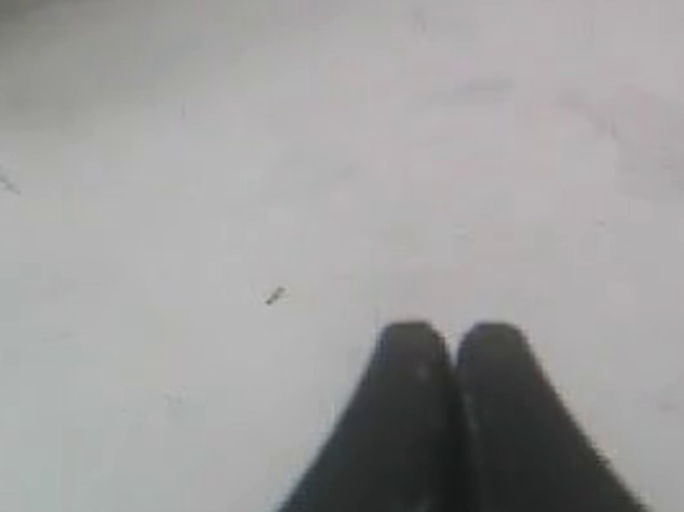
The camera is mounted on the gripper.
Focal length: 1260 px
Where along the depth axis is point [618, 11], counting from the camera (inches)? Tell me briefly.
The camera is separated from point [618, 11] by 17.2 in.
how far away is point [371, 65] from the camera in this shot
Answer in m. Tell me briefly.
In camera coordinates, point [371, 65] has a depth of 0.429 m.
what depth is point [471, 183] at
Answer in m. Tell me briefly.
From the viewpoint of this photo, point [471, 183] is 0.379 m away.
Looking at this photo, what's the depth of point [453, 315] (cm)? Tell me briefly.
From the lens, point [453, 315] is about 34.1 cm away.
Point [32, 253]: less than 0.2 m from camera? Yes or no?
No.
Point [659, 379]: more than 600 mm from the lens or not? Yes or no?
No.
